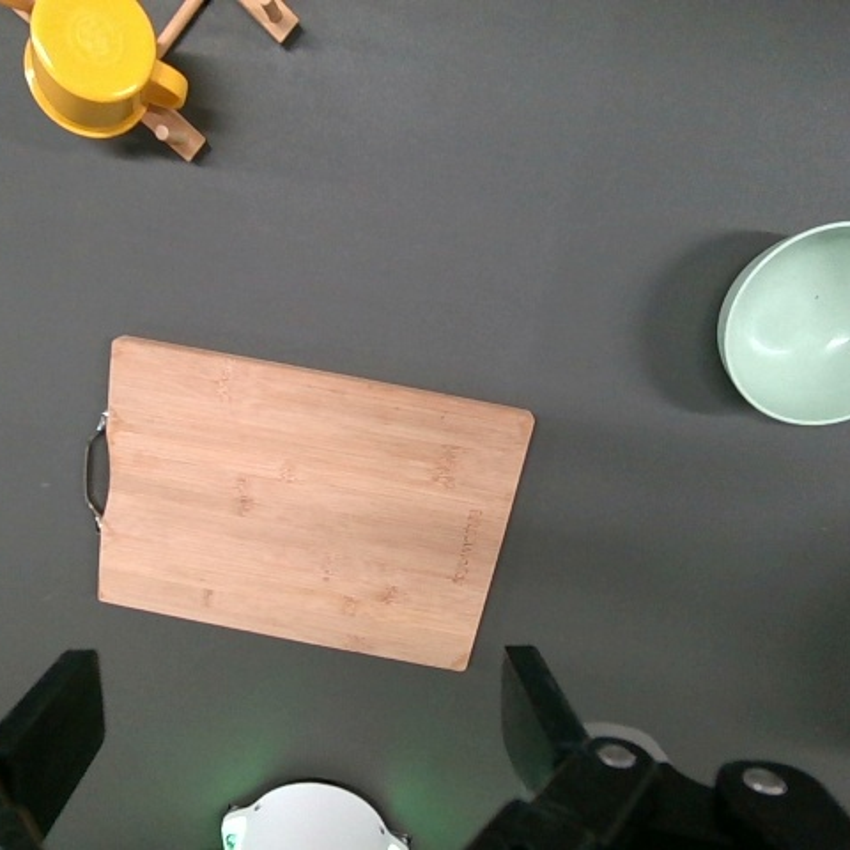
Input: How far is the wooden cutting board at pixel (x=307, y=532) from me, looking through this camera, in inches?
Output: 22.3
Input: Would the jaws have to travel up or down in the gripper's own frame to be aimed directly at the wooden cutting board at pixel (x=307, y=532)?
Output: down
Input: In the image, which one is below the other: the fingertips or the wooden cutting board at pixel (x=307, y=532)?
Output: the fingertips
